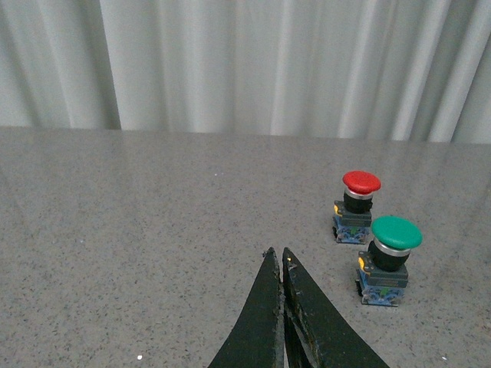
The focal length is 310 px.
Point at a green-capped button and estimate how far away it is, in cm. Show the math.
Pixel: (394, 231)
Opposite edges: (373, 232), (420, 232)
Size in the image = 420 - 373 = 47 px
Physical size ≈ 3.6 cm
Distance from the camera = focal length × physical size / size in the image = 310 × 3.6 / 47 = 23.7 cm
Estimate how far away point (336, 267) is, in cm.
31.2
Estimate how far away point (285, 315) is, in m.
0.08
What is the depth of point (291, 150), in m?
0.58
